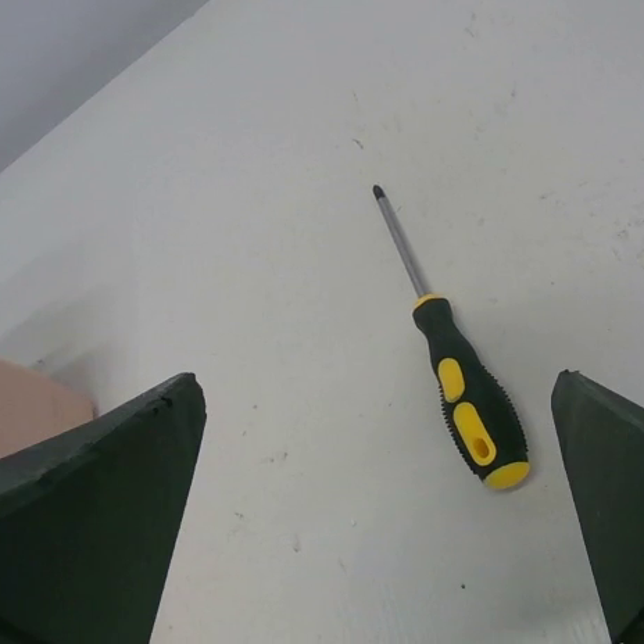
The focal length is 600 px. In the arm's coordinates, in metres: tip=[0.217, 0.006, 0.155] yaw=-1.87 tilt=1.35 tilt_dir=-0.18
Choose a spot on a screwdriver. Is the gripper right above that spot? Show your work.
Screwdriver: at (485, 428)
Where the gripper would land: (532, 475)
Offset right in the image ≈ -0.015 m
Offset up in the image ≈ 0.019 m
Image right, in the arm's axes = (cos(yaw), sin(yaw)) = (cos(-1.87), sin(-1.87)) = (-0.295, -0.956)
Image up, in the arm's axes = (-sin(yaw), cos(yaw)) = (0.956, -0.295)
Move = offset right × image right + offset up × image up = -0.015 × (-0.295, -0.956) + 0.019 × (0.956, -0.295) = (0.023, 0.009) m
Goal = tip + move = (0.217, 0.006) + (0.023, 0.009) = (0.240, 0.015) m
Distance to move = √(0.023² + 0.009²) = 0.025 m
Lined up (within 0.02 m)? 0.025 ≥ 0.02, so no
